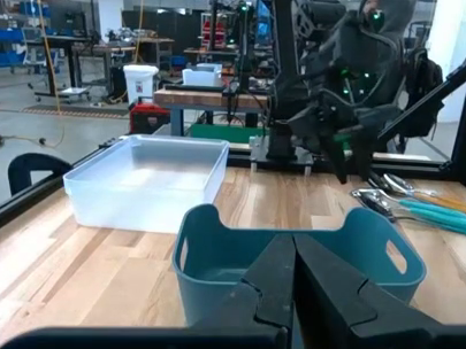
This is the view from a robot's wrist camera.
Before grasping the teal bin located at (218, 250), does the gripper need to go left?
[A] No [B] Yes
[B] Yes
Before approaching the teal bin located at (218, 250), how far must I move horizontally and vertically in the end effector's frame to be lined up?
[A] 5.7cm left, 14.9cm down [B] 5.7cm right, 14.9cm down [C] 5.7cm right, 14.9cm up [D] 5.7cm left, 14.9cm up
[A] 5.7cm left, 14.9cm down
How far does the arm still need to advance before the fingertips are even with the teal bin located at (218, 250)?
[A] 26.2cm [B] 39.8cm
[A] 26.2cm
